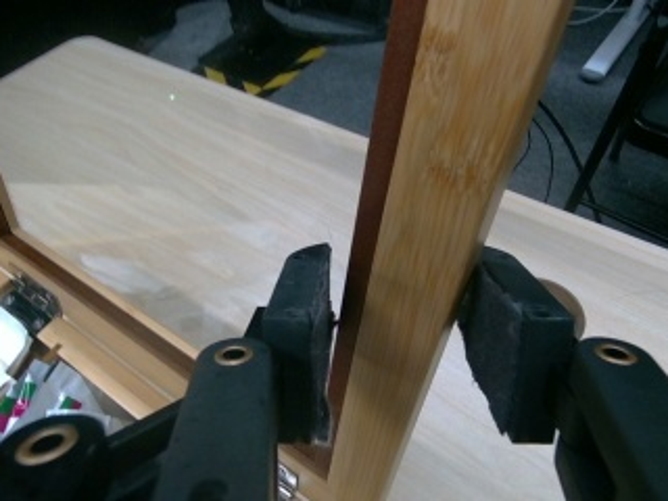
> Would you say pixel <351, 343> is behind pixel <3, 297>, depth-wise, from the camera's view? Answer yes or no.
no
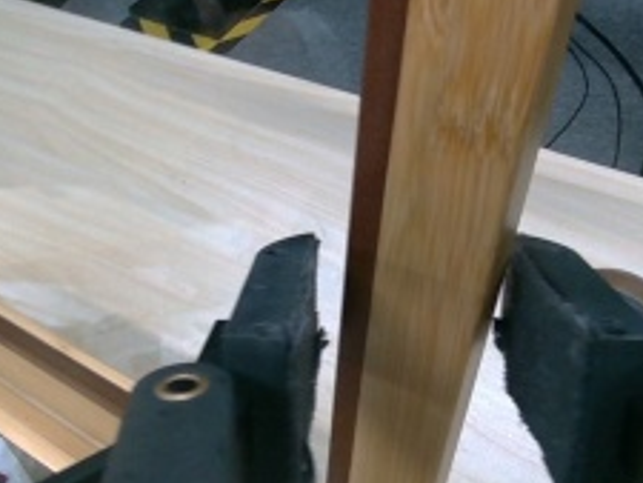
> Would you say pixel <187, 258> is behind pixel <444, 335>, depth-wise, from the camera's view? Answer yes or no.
yes
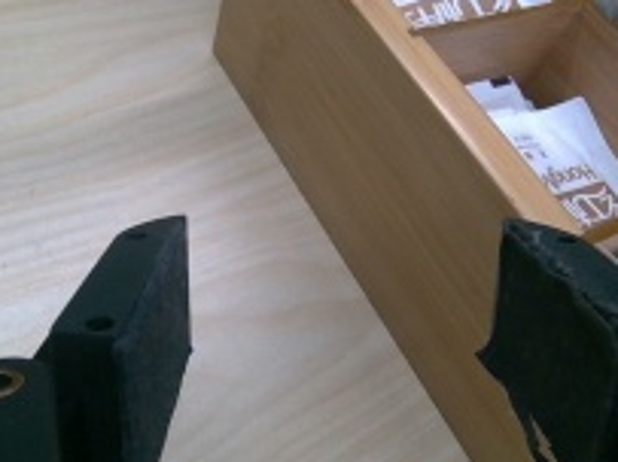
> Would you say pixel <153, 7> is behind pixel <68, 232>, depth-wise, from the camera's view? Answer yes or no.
yes
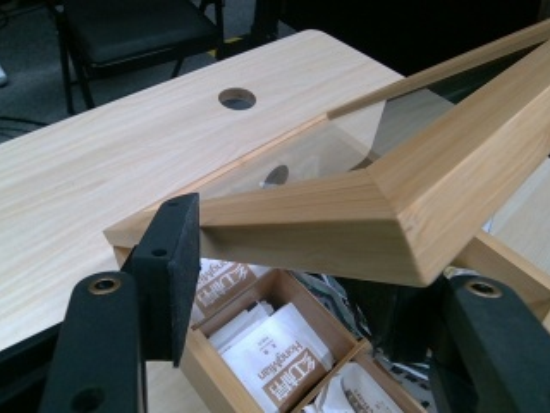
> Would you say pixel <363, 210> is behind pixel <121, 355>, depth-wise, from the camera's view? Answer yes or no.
yes
